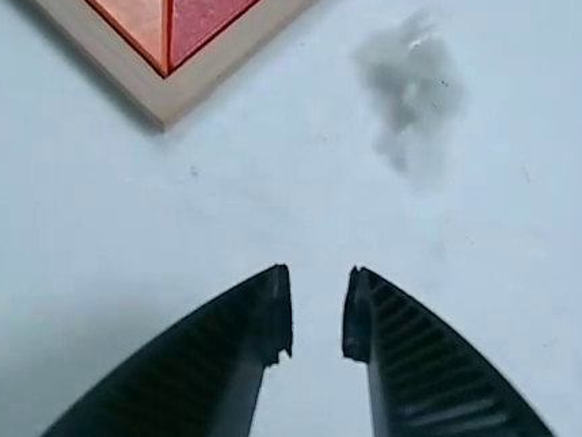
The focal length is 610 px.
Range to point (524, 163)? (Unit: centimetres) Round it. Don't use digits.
Twenty-four centimetres.

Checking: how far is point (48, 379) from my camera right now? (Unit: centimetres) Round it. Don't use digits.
Seventeen centimetres.

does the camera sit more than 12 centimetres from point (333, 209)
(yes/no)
Yes.

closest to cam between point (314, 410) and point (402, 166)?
Point (314, 410).

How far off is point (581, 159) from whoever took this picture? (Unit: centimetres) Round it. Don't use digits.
Twenty-five centimetres.

